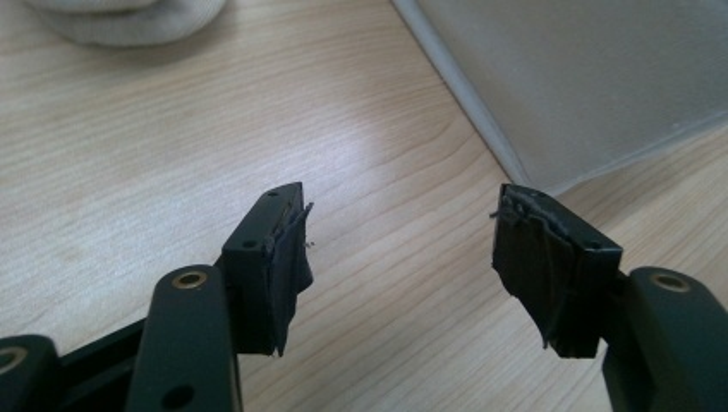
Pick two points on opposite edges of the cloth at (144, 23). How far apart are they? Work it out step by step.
Physical span ~ 5.7 cm
Edges: (45, 23), (208, 23)
Span in the image = 208 - 45 = 163 px
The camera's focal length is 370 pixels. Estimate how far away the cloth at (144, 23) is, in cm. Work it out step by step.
Depth = focal length * physical span / span in the image = 370 * 5.7 / 163 = 12.9 cm
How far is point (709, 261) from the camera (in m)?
0.18
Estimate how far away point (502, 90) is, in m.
0.15
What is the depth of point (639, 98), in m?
0.11
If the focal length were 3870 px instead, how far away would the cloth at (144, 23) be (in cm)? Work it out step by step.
Depth = focal length * physical span / span in the image = 3870 * 5.7 / 163 = 135.3 cm
